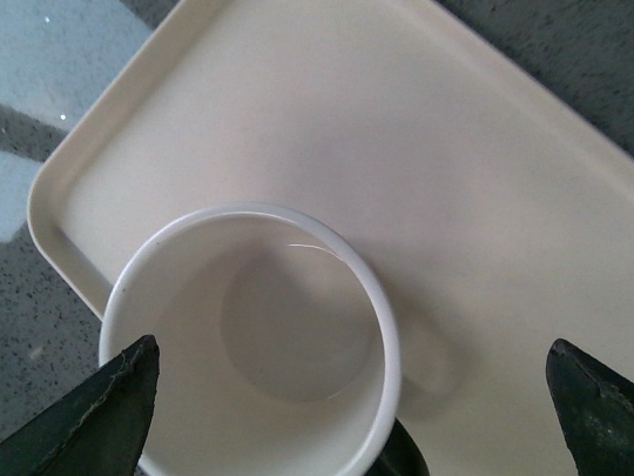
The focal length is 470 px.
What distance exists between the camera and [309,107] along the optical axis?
0.22 meters

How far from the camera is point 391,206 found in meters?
0.21

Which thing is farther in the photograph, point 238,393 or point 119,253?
point 119,253

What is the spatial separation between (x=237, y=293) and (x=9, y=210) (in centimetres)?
13.1

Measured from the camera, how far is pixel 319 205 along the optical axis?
21.9 cm

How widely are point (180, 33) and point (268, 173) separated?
82 millimetres

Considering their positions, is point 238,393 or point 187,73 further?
point 187,73

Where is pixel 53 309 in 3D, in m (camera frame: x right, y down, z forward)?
(-0.133, 0.036, 0.233)

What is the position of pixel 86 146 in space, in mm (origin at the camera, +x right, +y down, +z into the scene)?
(-114, -45, 231)

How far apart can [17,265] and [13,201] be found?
33 millimetres

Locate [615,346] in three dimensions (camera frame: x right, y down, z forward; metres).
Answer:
(0.127, 0.046, 0.197)

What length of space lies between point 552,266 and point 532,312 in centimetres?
2.2

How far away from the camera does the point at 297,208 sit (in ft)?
0.72

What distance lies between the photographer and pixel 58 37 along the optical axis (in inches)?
9.69

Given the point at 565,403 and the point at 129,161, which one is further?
the point at 129,161

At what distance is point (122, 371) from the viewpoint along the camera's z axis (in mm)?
84

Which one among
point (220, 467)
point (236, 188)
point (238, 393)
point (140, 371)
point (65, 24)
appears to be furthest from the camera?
point (65, 24)

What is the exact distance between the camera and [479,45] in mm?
213

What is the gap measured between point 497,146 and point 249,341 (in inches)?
5.64

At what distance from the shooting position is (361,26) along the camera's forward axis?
22.3cm

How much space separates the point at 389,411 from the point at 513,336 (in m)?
0.10

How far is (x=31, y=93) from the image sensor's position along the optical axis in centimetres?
24.5

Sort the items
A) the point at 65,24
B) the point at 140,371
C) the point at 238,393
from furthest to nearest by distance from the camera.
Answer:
the point at 65,24 > the point at 238,393 > the point at 140,371
